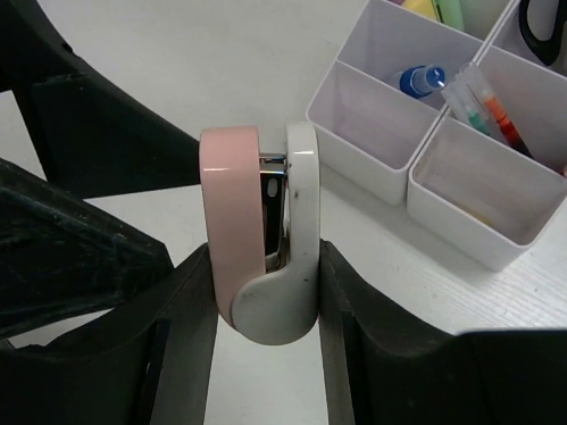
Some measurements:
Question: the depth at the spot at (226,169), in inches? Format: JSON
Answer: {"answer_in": 4.6}

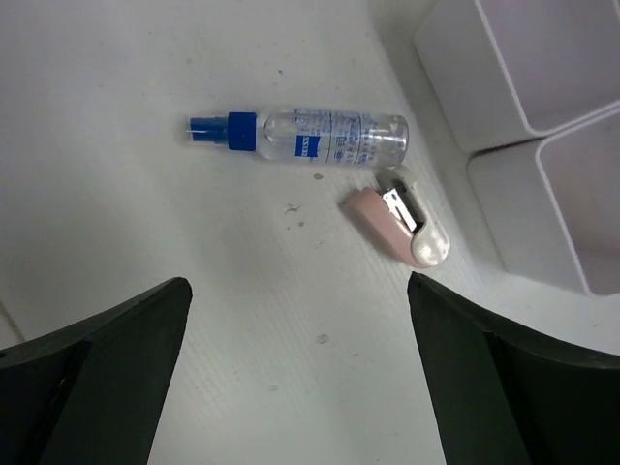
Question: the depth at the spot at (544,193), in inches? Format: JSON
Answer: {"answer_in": 7.9}

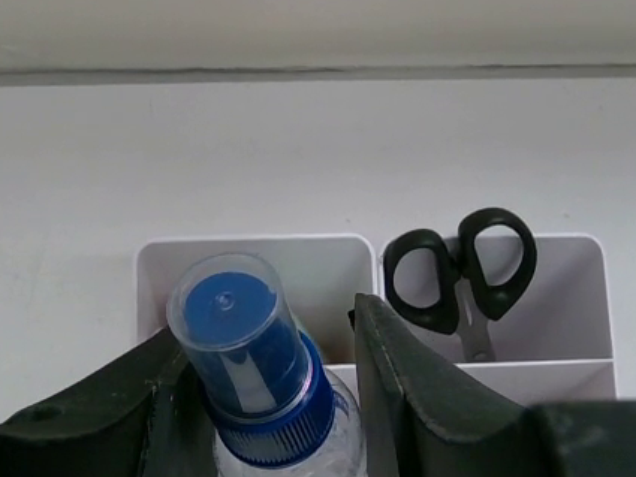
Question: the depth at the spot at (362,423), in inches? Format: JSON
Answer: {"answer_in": 4.9}

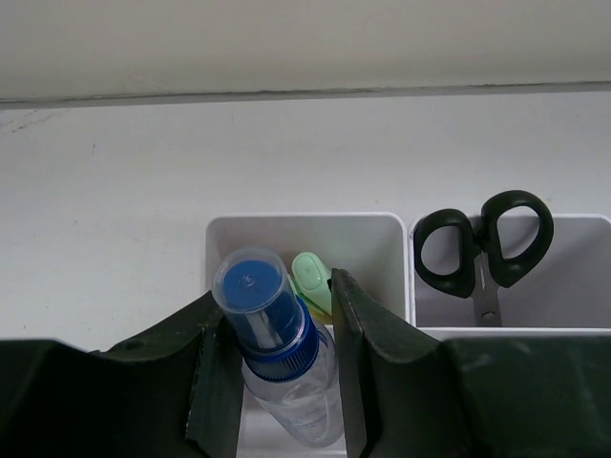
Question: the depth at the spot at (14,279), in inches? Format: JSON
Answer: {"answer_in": 12.3}

